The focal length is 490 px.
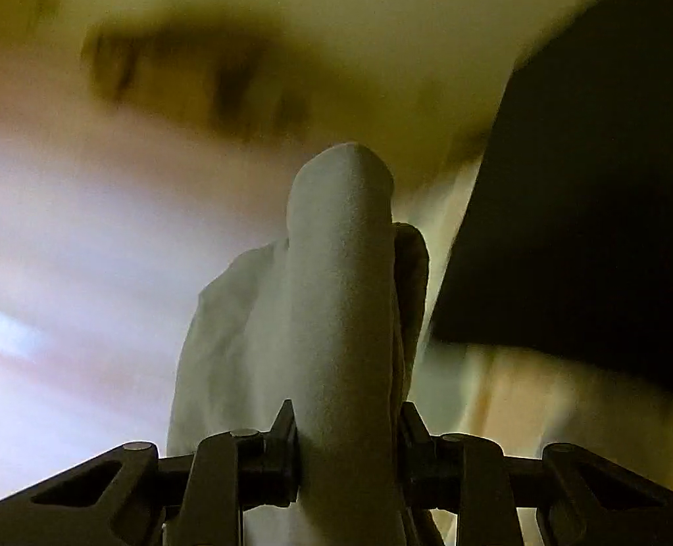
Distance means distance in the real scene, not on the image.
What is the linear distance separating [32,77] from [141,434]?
1.64 metres

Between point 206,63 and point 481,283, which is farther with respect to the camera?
point 206,63

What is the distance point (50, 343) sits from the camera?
1717 mm

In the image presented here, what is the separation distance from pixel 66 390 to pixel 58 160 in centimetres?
93.9

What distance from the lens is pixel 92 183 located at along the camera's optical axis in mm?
1808

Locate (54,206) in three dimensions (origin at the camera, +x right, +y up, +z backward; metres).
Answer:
(-1.148, 0.287, -1.768)

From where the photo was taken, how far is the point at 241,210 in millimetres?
1923

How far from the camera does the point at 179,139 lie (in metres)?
1.89

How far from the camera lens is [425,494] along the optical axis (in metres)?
0.09

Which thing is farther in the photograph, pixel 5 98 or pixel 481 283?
pixel 5 98

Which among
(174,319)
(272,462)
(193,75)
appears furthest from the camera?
(174,319)

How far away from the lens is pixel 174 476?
8.4 centimetres

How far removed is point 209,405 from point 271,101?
1.88 meters

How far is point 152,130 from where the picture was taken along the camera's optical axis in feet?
6.14

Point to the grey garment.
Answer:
(341, 286)

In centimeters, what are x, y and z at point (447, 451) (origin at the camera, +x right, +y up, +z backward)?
(2.3, -3.6, -9.4)

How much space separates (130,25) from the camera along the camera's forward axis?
1.55 metres

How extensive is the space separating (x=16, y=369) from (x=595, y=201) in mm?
2088

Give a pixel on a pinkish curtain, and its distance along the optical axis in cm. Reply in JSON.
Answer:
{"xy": [45, 267], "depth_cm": 174.0}
